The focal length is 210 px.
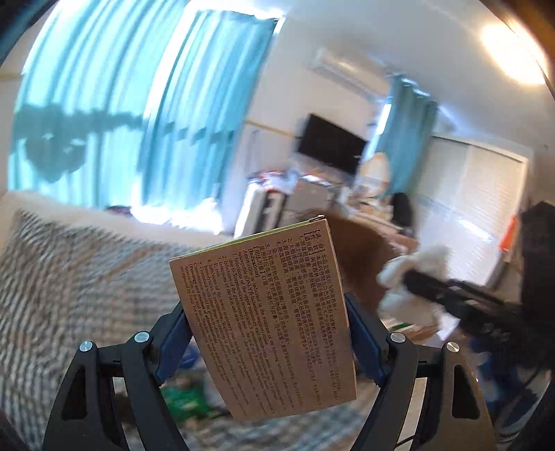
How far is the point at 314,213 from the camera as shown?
39.9cm

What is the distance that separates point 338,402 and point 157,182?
7.573 ft

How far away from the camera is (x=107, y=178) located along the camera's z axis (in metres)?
1.188

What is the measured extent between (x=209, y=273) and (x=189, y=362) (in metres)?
0.254

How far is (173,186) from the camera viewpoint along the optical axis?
200.6 centimetres

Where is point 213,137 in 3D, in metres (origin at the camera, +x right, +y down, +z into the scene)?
(-0.537, -0.972, 1.864)

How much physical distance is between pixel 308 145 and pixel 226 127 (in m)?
0.812

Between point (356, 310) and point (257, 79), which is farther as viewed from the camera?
point (257, 79)

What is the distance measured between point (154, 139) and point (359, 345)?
224.5 centimetres

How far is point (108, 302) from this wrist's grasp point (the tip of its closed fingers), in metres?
0.322

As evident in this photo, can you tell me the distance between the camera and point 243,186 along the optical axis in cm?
205.9

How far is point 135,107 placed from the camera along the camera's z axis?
1.283m

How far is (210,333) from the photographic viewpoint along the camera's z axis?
88 millimetres

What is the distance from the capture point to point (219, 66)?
153.0 centimetres

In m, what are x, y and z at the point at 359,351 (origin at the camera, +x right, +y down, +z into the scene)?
(0.039, 0.049, 0.077)

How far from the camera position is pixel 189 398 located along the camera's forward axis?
0.222m

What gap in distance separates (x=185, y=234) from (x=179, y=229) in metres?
0.037

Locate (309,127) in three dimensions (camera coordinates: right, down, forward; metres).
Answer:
(0.390, -1.054, 1.818)

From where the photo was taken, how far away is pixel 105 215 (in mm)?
461

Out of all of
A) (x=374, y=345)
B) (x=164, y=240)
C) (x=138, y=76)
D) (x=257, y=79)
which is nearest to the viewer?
(x=374, y=345)

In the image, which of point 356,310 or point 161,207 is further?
point 161,207

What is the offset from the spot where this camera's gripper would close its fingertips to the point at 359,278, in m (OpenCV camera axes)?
(0.237, 0.071, 0.387)

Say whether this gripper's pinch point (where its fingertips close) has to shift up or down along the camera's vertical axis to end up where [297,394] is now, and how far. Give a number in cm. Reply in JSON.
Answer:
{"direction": "down", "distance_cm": 4.4}

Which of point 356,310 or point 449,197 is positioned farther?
point 449,197

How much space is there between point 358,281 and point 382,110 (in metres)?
2.322

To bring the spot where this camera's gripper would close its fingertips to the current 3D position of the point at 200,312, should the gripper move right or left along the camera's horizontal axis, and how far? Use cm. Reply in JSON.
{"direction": "left", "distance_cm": 3.0}

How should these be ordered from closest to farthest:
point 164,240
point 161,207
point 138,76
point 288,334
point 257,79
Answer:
point 288,334 < point 164,240 < point 138,76 < point 257,79 < point 161,207
